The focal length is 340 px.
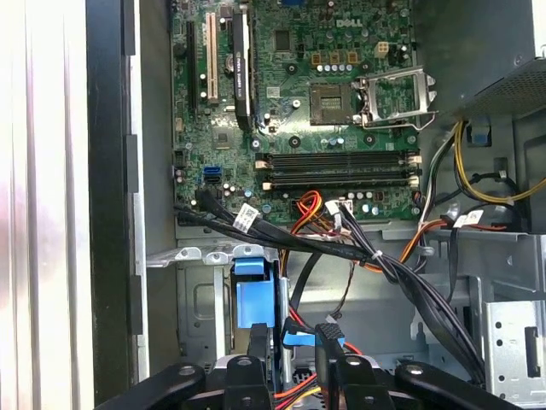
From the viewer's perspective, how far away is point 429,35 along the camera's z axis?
0.321m

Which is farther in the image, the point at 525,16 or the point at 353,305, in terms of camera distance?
the point at 353,305

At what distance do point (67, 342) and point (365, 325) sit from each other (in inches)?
12.09

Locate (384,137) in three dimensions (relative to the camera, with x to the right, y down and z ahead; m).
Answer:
(0.113, -0.071, 0.338)

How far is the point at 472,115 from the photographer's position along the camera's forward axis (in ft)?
1.014

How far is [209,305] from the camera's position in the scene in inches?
13.51

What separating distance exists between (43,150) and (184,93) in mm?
162

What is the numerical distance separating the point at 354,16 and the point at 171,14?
0.186 metres

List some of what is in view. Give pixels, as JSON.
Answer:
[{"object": "light blue wire plug", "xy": [299, 337]}]

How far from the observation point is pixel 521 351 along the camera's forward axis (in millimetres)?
190

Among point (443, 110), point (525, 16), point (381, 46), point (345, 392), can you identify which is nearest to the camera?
point (345, 392)

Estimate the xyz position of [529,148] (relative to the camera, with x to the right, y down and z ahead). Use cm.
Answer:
(25.6, -6.0, 33.2)

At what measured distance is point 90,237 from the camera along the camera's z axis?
17.5 cm

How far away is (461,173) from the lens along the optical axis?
313 mm

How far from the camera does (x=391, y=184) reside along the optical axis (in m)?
0.334

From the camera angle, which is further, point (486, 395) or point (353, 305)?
point (353, 305)

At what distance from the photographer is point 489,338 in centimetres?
19.0

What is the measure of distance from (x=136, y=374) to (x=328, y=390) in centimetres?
11.2
